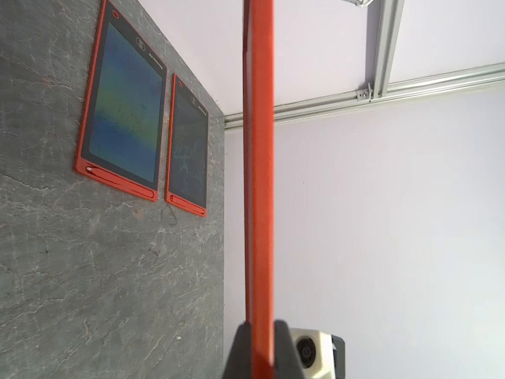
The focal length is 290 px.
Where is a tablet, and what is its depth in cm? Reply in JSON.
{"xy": [118, 144], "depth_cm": 37.2}
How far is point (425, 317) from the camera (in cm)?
60.2
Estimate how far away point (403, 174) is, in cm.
68.1
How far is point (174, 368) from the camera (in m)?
0.439
